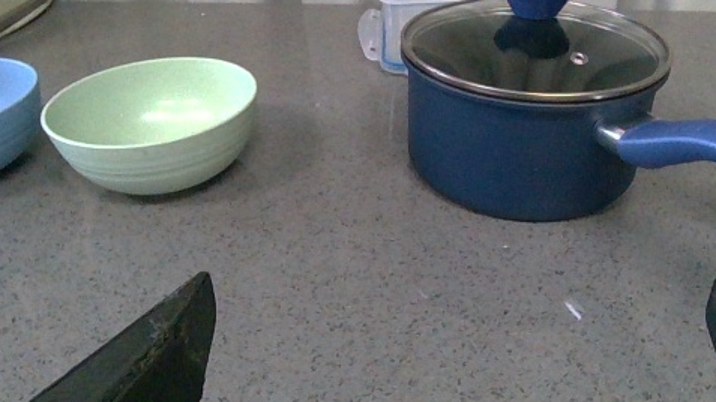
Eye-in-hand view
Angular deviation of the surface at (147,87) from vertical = 24 deg
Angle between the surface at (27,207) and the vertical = 90 deg
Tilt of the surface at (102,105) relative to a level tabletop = 59 deg
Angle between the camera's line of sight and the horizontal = 35 deg
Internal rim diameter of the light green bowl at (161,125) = 0.125 m
